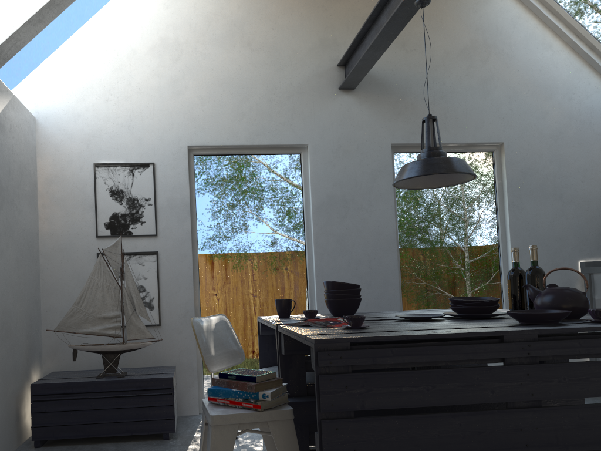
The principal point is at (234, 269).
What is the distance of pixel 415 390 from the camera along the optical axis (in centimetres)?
179

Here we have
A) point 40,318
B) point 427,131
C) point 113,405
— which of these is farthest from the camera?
point 40,318

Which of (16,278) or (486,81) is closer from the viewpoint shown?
(16,278)

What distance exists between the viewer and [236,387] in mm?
2082

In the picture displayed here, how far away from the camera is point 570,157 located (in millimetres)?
4369

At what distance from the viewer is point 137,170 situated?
4.04 metres

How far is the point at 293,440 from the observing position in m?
2.01

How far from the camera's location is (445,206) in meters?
4.34

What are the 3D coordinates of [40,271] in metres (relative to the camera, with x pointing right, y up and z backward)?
(-1.51, -0.02, -3.95)

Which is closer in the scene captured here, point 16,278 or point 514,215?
point 16,278

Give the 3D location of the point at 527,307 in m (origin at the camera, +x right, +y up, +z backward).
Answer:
(1.43, -0.19, -2.53)

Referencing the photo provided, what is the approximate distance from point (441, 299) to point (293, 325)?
2.35m

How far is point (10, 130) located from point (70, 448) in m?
2.11

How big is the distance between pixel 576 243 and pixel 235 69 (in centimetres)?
319

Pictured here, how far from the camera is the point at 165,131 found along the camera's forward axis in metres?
4.08

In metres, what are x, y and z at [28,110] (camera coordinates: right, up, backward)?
(-1.55, 1.18, -3.83)

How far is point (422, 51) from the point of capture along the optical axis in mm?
4293

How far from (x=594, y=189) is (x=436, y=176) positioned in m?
2.39

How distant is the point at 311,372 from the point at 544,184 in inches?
116

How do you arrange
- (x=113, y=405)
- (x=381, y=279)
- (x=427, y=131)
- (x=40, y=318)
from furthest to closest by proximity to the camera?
(x=381, y=279) > (x=40, y=318) > (x=113, y=405) > (x=427, y=131)

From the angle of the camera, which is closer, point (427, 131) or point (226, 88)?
point (427, 131)

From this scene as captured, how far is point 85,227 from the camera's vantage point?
3999 millimetres

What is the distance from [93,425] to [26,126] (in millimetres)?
2185
